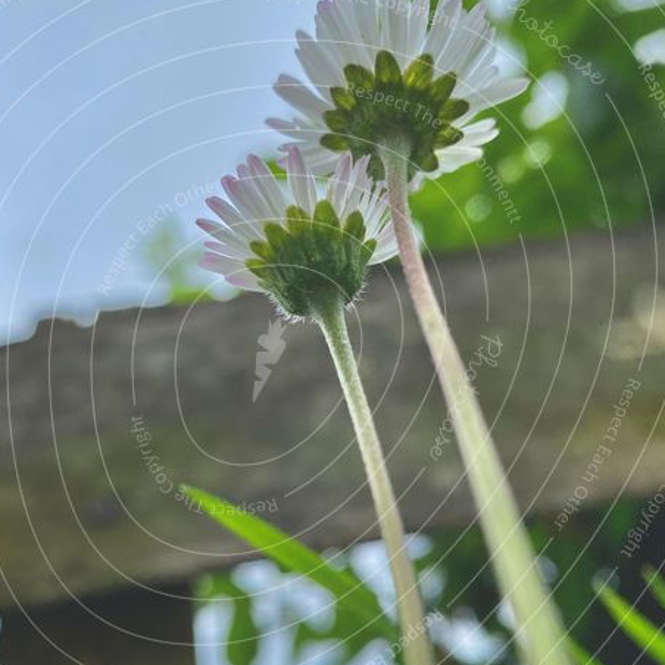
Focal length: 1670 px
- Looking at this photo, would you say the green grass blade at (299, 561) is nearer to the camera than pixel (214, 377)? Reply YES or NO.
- YES
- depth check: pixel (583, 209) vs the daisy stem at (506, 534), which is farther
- I think pixel (583, 209).
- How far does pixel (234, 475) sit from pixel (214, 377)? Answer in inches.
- About 0.5 inches apart.
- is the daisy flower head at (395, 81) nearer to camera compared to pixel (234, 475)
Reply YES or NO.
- YES
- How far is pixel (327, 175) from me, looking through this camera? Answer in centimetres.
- 15.6 centimetres or so.
